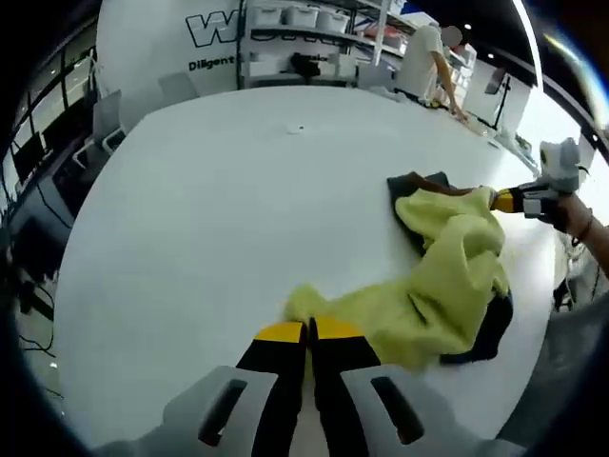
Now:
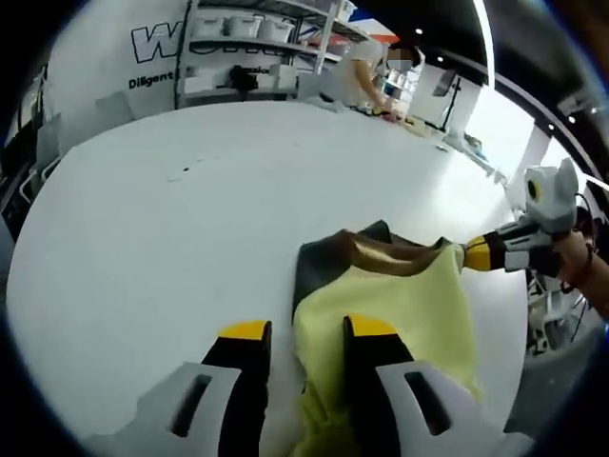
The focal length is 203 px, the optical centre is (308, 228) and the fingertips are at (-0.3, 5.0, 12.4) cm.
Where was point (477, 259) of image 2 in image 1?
[503, 203]
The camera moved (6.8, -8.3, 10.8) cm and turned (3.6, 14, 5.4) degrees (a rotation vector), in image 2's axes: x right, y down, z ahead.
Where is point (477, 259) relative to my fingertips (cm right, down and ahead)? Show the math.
In image 1: (503, 203)
Lens distortion: too large to triangulate
Depth by eye ≈ 16.2 cm
Right of the camera ≈ 18.4 cm
Down from the camera ≈ 3.4 cm
Offset = (right, down, depth) - fingertips = (18.4, 3.4, 16.2) - (-0.3, 5.0, 12.4) = (18.7, -1.6, 3.8) cm
Between the fingers? no
